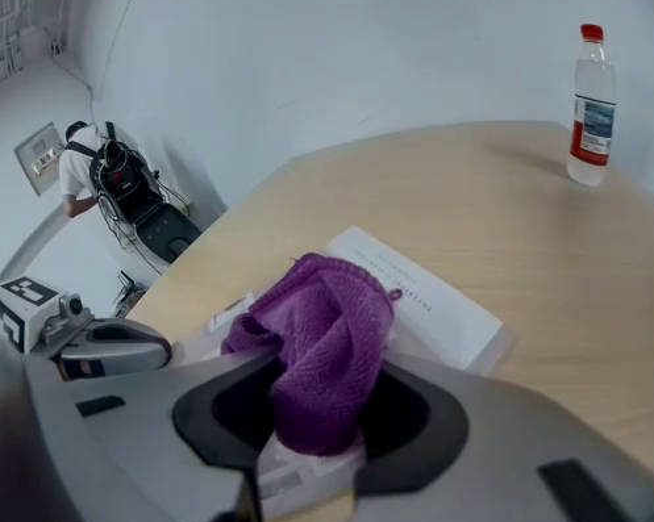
(1) The cloth seen at [323, 338] and the surface at [175, 332]: which of them is farther from the lens?
Solution: The surface at [175, 332]
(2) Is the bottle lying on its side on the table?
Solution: No, it's upright.
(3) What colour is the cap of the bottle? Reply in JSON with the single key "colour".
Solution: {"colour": "red"}
(4) How far is the surface at [411, 147] from me, looking through this camera?
Solution: 44.0 cm
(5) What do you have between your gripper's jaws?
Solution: A purple cloth
(6) Work out whether the surface at [186, 136] or the surface at [150, 309] is the more distant one.
Solution: The surface at [186, 136]
(7) How far does the camera sit from the surface at [403, 303]?
Solution: 13.5 cm
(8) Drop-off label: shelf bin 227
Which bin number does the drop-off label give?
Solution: Bin 227
